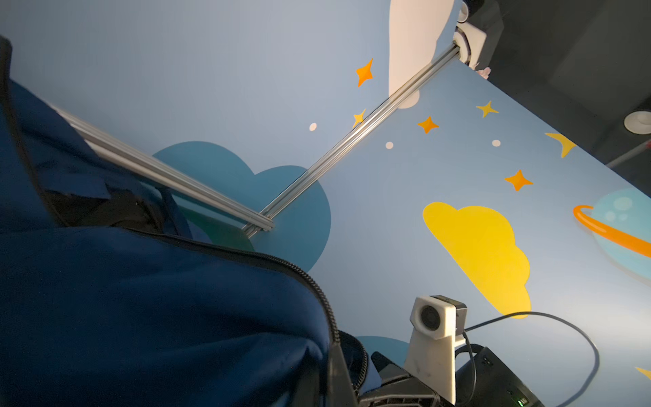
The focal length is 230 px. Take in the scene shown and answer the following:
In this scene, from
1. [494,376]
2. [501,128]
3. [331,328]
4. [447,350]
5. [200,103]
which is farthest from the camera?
[501,128]

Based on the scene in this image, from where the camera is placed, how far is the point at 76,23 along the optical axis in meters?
0.292

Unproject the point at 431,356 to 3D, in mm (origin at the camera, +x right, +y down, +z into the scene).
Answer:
(108, 121, 223)

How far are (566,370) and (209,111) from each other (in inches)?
37.63

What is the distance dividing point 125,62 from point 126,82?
29mm

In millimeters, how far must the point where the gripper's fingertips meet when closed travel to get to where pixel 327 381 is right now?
21

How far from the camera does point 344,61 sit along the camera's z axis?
546 mm

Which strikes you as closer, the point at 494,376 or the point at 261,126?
the point at 494,376

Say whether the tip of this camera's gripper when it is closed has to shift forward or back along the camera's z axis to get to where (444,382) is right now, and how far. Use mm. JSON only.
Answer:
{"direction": "forward", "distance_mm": 118}

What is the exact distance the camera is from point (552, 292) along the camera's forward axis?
21.94 inches

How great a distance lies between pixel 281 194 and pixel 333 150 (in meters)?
0.226

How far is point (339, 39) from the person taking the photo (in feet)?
1.626

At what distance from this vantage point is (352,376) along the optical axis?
176mm

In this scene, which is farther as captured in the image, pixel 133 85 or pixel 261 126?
pixel 261 126

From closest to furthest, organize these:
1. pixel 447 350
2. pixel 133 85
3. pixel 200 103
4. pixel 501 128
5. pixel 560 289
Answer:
pixel 447 350, pixel 133 85, pixel 200 103, pixel 560 289, pixel 501 128

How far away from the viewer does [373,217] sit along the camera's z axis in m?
0.715

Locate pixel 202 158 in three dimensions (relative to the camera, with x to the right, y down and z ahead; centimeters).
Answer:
(-27.5, -14.1, 53.1)

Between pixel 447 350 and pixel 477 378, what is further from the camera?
pixel 477 378

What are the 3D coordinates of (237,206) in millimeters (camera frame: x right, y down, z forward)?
(-237, -46, 653)

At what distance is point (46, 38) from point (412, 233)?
76.7 cm

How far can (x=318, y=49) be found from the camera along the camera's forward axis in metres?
0.487

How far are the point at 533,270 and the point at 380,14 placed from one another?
68.1 centimetres

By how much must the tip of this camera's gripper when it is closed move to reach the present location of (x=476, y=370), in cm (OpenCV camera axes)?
(17.8, 10.5, 16.4)

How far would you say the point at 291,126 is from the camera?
0.601 meters

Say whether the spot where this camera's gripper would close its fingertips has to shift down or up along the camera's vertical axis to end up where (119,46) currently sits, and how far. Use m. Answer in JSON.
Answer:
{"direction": "up", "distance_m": 0.288}

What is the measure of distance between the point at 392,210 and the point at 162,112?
0.605 m

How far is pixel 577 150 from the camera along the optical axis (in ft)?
1.944
